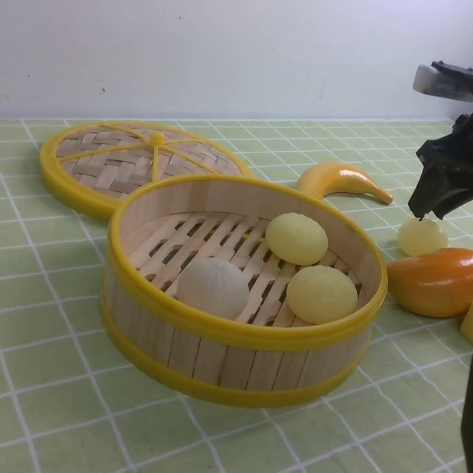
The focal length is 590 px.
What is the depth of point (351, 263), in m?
0.509
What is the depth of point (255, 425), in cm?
39.1
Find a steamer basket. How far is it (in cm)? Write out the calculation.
Position in the image: (264, 360)
Opposite edges: (104, 273), (378, 309)
Span in pixels = sqrt((378 - 104)**2 + (309 - 273)**2) = 276 px
Actual span ~ 19.6 cm
Distance = focal length * actual span / span in pixels = 590 * 19.6 / 276 = 41.9 cm
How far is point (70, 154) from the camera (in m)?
0.594
